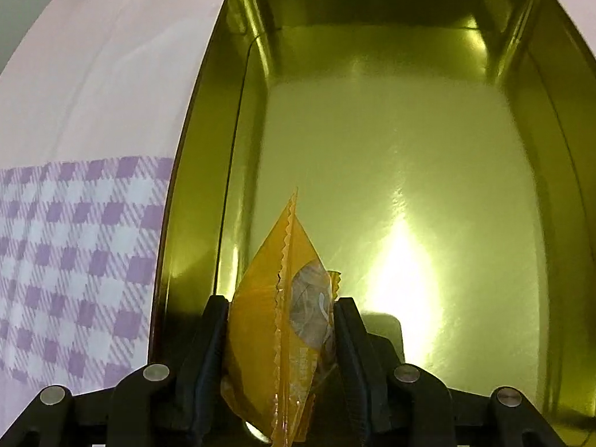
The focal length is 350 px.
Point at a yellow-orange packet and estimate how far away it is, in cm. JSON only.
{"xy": [278, 325], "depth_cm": 8.9}
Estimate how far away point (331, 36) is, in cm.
18.5
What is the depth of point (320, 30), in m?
0.188
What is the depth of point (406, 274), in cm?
13.4
